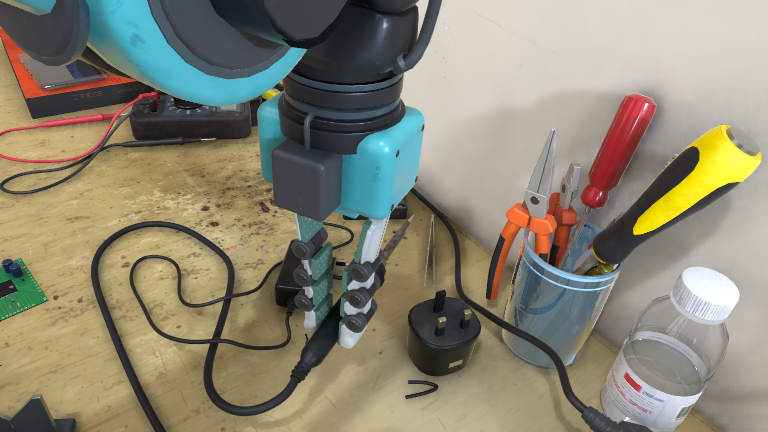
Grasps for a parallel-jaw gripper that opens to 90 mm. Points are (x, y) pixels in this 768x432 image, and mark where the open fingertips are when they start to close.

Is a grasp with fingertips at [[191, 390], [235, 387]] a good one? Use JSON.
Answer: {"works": true}

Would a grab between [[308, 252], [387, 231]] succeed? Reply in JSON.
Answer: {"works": false, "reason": "slips"}

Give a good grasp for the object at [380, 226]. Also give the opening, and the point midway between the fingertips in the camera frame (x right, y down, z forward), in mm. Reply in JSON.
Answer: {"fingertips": [[269, 253], [337, 227]], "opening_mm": 53, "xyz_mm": [-54, 16, 373]}

